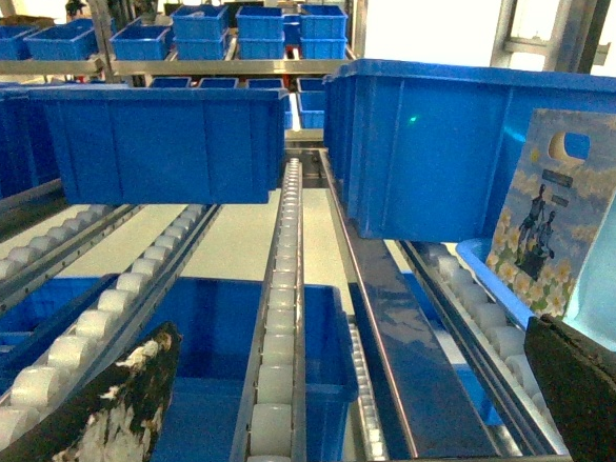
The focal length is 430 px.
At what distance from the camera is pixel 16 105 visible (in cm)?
62.8

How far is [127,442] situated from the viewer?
7.7 cm

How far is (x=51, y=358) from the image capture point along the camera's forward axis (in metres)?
0.303

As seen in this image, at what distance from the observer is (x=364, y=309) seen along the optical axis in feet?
1.092

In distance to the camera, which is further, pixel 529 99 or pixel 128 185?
pixel 128 185

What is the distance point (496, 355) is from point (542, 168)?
0.479ft

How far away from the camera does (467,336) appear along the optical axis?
1.036 feet

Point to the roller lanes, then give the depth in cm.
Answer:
[277, 293], 39.1 cm

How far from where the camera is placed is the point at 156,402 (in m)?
0.086

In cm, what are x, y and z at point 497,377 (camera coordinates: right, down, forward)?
(12.0, 9.3, 26.2)

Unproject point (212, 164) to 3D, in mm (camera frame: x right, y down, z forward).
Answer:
(-145, -101, 650)

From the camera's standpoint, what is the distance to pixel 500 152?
40.4 cm

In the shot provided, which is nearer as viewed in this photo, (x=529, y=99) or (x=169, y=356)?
(x=169, y=356)

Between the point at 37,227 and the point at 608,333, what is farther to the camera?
the point at 37,227

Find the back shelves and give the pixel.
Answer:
(238, 29)

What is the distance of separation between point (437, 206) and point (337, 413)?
36.9cm

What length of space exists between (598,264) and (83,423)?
0.294 m

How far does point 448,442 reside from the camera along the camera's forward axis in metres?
0.204

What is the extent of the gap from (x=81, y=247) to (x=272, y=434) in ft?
1.455

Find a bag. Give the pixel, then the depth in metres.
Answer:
[557, 219], 0.291 metres
